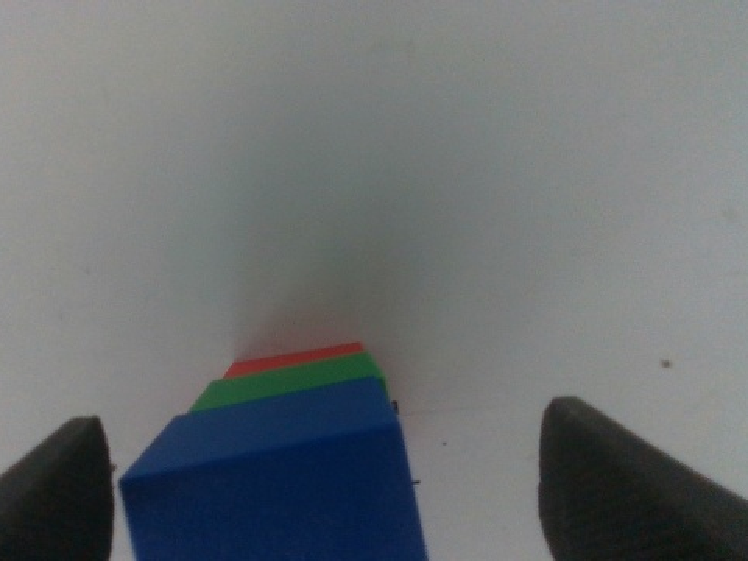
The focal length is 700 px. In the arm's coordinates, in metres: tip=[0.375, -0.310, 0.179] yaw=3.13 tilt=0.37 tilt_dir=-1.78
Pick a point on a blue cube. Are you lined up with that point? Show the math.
Blue cube: at (271, 483)
Where the gripper would land: (296, 367)
Gap right in the image ~ -0.011 m
Gap up in the image ~ -0.015 m
Image right, in the arm's axes = (cos(yaw), sin(yaw)) = (cos(3.13), sin(3.13)) = (-1.000, 0.012)
Image up, in the arm's axes = (-sin(yaw), cos(yaw)) = (-0.012, -1.000)
Move = gap right * image right + gap up * image up = -0.011 * (-1.000, 0.012) + (-0.015) * (-0.012, -1.000) = (0.011, 0.015) m
New position = tip + move = (0.375, -0.310) + (0.011, 0.015) = (0.386, -0.295) m
Length of the move = sqrt(0.011**2 + 0.015**2) = 0.019 m
Lined up (within 0.02 m)? 0.019 < 0.02, so yes
